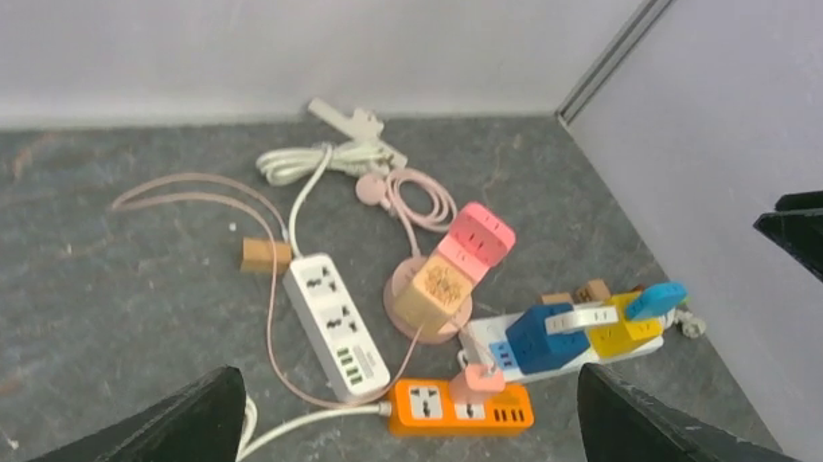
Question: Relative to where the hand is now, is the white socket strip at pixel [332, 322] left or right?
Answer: left

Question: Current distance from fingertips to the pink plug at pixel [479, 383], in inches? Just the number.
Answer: 16.9

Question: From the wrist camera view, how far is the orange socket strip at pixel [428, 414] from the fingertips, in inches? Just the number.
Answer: 17.3

